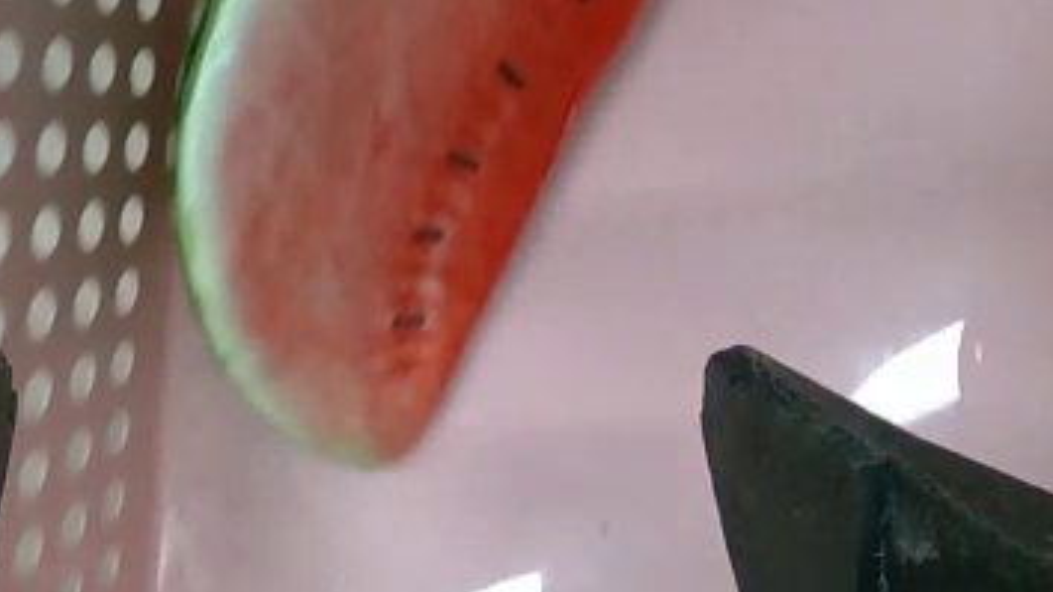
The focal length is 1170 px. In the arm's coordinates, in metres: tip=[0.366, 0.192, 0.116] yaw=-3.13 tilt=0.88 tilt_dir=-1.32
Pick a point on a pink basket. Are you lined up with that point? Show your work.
Pink basket: at (944, 138)
Going straight down, the gripper lands at: (475, 311)
Error right in the image ≈ 0.085 m
Error up in the image ≈ 0.033 m
Image right, in the arm's axes = (cos(yaw), sin(yaw)) = (cos(-3.13), sin(-3.13)) = (-1.000, -0.012)
Image up, in the arm's axes = (-sin(yaw), cos(yaw)) = (0.012, -1.000)
Move = error right × image right + error up × image up = 0.085 × (-1.000, -0.012) + 0.033 × (0.012, -1.000) = (-0.085, -0.034) m
New position = tip + move = (0.366, 0.192) + (-0.085, -0.034) = (0.281, 0.158) m
Distance to move = √((-0.085)² + (-0.034)²) = 0.092 m
Lined up (within 0.02 m)? 0.092 ≥ 0.02, so no
